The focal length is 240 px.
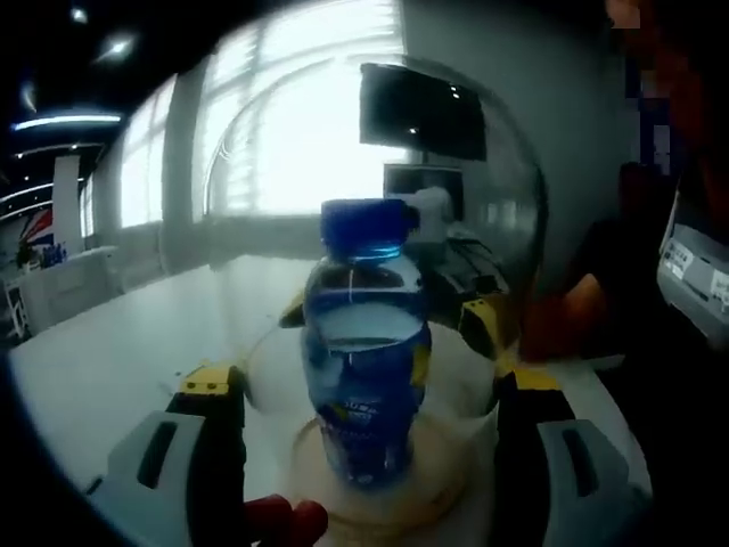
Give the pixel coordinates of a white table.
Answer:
(127, 342)

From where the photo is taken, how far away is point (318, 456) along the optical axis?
175mm

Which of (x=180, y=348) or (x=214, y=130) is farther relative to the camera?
(x=214, y=130)

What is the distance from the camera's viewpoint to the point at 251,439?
182 millimetres

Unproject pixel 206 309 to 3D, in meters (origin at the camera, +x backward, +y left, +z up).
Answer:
(-0.493, 0.408, -0.113)

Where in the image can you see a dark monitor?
(424, 111)

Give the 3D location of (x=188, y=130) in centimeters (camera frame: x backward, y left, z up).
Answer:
(-155.0, 175.3, 128.9)

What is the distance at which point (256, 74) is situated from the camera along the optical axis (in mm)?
1309

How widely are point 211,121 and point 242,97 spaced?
381mm

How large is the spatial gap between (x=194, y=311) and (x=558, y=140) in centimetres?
156.8

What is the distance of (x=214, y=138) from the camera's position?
1506 millimetres

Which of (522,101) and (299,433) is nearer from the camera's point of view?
(299,433)

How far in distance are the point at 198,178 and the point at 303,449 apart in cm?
223.0

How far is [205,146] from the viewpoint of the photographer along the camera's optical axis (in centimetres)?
153.4

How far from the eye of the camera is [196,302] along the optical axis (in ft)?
1.729

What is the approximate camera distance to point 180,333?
36.8cm

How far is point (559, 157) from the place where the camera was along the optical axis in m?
0.798

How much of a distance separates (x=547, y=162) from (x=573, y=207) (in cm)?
24.9
